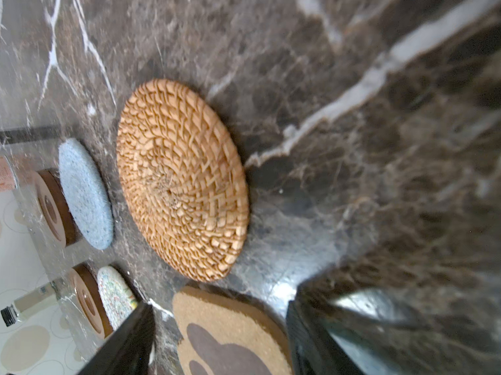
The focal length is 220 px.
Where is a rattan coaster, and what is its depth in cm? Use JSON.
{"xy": [182, 180], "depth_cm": 11.5}
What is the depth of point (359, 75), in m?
0.06
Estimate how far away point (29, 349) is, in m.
0.63
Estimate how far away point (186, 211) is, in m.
0.12
